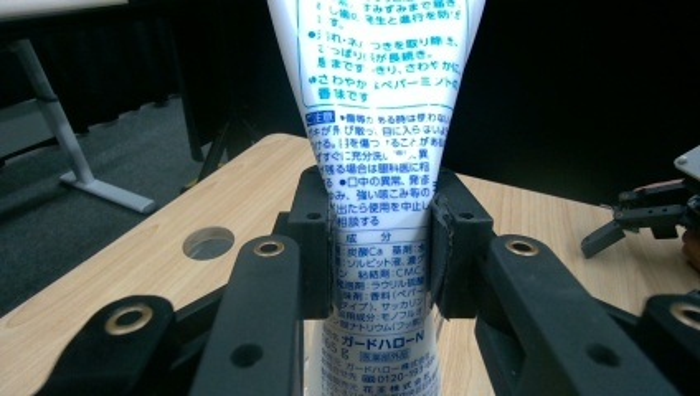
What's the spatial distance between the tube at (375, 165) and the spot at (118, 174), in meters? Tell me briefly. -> approx 1.818 metres
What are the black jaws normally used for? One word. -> Gripping
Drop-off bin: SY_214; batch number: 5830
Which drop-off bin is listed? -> Bin SY_214
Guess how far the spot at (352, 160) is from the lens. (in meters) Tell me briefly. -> That's 0.087 metres.
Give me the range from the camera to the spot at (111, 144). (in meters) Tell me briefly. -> Roughly 1.798 metres from the viewpoint.
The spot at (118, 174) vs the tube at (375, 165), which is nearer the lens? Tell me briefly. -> the tube at (375, 165)
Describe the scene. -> A black two-fingered gripper holds a white tube printed with blue Japanese text above a light wood table. Part of another black robotic device is visible at the right. The background is dark, with a grey floor and a pale metal table leg at the left.
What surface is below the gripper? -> It is a light wood-grain tabletop with a round hole in it.
